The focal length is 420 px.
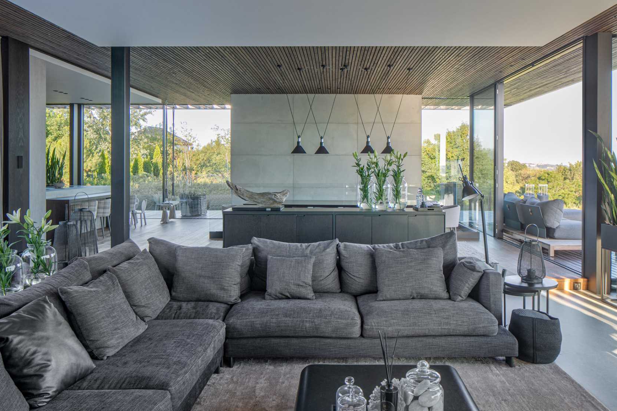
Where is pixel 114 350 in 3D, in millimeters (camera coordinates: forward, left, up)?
(2361, 1078, -808)

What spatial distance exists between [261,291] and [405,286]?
1238 millimetres

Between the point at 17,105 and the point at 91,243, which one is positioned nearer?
the point at 17,105

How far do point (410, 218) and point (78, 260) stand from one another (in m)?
3.35

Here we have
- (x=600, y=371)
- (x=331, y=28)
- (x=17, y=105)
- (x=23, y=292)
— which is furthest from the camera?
(x=17, y=105)

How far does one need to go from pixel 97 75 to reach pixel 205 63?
2185mm

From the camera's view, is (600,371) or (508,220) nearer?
(600,371)

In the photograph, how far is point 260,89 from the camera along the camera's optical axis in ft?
27.4

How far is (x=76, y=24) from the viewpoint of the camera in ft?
14.1

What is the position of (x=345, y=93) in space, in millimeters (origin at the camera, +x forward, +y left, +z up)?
(8644, -764, 2289)

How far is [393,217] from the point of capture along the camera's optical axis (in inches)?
188

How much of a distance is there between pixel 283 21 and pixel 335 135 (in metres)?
4.63

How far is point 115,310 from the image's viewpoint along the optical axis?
2508 millimetres

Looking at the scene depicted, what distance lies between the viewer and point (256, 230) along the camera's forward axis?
488 cm

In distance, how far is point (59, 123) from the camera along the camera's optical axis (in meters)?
9.30

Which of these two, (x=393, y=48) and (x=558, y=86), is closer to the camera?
(x=393, y=48)

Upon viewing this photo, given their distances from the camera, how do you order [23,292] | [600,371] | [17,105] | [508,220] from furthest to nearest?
[508,220] → [17,105] → [600,371] → [23,292]

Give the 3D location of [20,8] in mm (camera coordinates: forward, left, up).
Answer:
(4286, 2852, 1955)

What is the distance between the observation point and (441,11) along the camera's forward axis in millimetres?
3915

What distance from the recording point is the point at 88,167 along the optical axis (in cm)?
934

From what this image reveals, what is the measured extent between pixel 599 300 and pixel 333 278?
10.7 feet

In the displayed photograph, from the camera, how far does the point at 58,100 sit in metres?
8.87

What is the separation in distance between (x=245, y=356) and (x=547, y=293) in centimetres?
235
